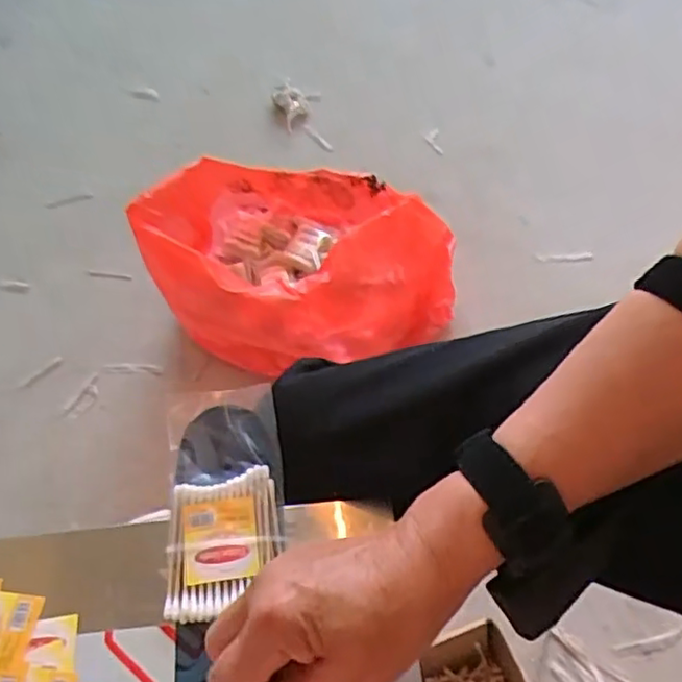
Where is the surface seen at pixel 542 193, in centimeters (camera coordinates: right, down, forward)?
(41.6, -30.4, 138.2)

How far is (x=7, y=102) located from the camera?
1.323 meters

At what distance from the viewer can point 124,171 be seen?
150.8 centimetres

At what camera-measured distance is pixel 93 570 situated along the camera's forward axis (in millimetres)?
370

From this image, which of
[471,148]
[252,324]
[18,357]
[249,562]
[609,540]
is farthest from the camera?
[471,148]

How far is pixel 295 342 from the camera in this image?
0.893 m

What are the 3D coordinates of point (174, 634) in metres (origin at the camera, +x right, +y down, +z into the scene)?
(-0.087, 0.154, 0.353)

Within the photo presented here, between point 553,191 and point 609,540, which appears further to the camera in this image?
point 553,191

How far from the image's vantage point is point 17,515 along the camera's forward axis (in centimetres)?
84.1

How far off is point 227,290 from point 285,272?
156mm

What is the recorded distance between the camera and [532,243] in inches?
48.06

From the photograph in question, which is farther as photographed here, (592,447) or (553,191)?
(553,191)

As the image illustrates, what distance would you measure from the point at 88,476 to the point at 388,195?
599mm

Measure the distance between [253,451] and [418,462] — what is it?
9.7 cm

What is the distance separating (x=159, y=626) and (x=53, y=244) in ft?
2.850

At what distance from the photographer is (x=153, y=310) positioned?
100.4 centimetres

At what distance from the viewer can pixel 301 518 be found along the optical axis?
386 millimetres

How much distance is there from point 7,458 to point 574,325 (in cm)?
78.3

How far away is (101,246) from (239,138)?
433 millimetres

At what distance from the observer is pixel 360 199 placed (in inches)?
41.40

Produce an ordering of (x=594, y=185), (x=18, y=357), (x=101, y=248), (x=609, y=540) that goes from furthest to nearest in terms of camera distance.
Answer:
(x=594, y=185) > (x=101, y=248) > (x=18, y=357) > (x=609, y=540)

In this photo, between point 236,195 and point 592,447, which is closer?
point 592,447

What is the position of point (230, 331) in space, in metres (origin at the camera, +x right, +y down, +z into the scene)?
(-0.145, -0.013, 0.883)
